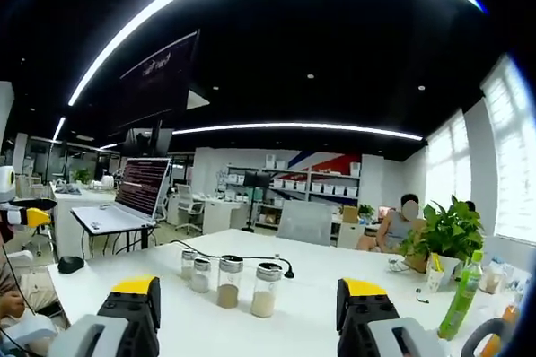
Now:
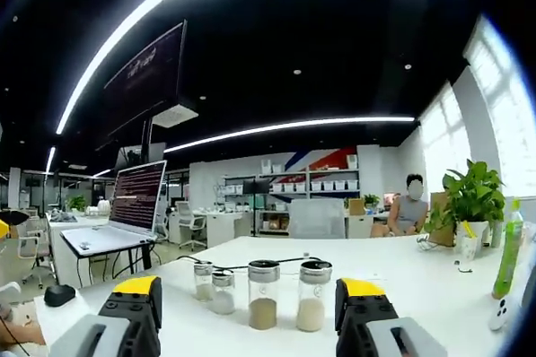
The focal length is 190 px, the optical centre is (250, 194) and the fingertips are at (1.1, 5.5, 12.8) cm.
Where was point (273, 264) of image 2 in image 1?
[239, 260]
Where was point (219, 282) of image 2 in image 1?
[199, 267]
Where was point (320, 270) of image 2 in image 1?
[271, 271]
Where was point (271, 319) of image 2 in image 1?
[233, 302]
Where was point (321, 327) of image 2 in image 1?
[271, 315]
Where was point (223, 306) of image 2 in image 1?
[199, 286]
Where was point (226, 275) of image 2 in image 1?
[205, 262]
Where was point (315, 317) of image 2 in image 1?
[267, 306]
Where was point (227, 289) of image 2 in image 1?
[204, 273]
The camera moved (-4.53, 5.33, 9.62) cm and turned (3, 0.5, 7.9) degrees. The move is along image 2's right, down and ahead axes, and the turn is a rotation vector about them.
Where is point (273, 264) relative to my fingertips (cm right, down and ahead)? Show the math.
Match in image 1: (239, 260)
Lens distortion: small
With the camera's turn undone = (239, 260) rotated by (-3, -0.5, -7.9) degrees = (247, 272)
Shift in x = 247 - 273 = -26 px
Pixels from centre = 247 - 250 = -3 px
Depth = (focal length · move right - pixels from centre · move ahead) / shift = (190 · (-4.53) - (-3) · 9.62) / (-26) = (-860.7 - (-28.86)) / (-26) = -831.84 / (-26) = 32.0 cm
Right of the camera ≈ 4.2 cm
Down from the camera ≈ 12.4 cm
Offset = (right, down, depth) - fingertips = (4.2, 12.4, 32.0) - (1.1, 5.5, 12.8) = (3.1, 6.9, 19.2) cm
Between the fingers? no
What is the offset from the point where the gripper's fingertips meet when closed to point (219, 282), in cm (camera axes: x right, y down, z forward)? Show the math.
Match in image 1: (199, 267)
Lens distortion: too large to triangulate
Estimated depth ≈ 33.4 cm
Right of the camera ≈ -5.9 cm
Down from the camera ≈ 16.9 cm
Offset = (right, down, depth) - fingertips = (-5.9, 16.9, 33.4) - (1.1, 5.5, 12.8) = (-7.0, 11.4, 20.6) cm
Between the fingers? no
